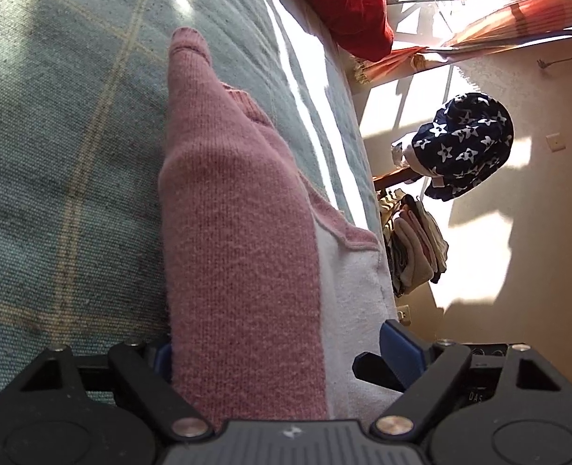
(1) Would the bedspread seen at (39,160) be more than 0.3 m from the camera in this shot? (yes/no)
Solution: No.
